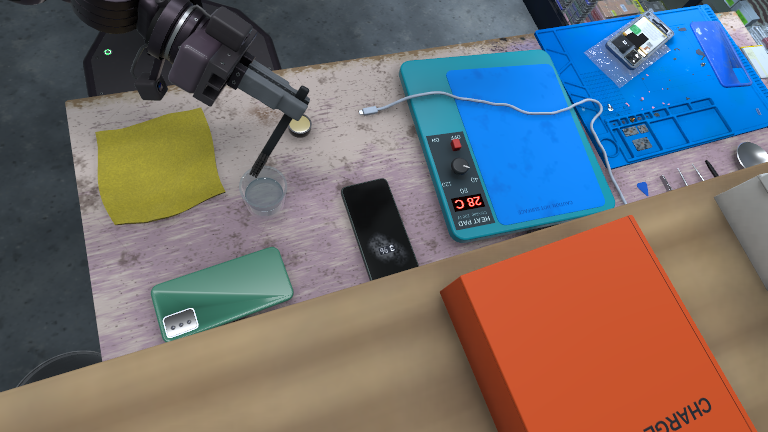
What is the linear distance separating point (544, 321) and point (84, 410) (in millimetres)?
213

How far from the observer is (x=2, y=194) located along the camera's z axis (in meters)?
1.312

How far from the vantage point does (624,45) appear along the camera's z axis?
0.894 m

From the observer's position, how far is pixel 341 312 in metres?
0.240

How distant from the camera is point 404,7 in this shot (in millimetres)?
1862

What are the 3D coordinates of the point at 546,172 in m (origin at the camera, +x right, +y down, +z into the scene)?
(0.260, -0.070, 0.737)

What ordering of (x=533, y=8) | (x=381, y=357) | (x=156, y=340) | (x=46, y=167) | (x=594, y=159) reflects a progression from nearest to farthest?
(x=381, y=357) → (x=156, y=340) → (x=594, y=159) → (x=46, y=167) → (x=533, y=8)

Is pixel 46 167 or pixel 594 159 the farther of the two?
pixel 46 167

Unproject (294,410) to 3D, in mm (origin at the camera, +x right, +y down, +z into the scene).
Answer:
(-43, 93, 219)

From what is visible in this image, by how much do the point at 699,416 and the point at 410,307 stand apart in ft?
0.478

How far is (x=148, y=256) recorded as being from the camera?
0.599 m

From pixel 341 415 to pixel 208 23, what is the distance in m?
0.397

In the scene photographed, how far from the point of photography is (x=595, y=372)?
217mm

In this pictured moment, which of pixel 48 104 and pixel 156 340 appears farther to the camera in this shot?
pixel 48 104

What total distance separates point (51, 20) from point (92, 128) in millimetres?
1260

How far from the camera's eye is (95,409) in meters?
0.205

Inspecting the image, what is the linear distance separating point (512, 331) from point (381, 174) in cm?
50.8

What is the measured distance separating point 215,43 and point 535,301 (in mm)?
398

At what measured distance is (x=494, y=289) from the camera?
0.223 m

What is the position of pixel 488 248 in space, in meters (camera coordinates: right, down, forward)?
(0.061, 0.019, 0.270)

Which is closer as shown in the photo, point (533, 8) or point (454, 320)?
point (454, 320)

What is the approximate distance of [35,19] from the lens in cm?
153.7

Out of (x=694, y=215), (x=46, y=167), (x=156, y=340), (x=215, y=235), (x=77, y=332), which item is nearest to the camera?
(x=694, y=215)
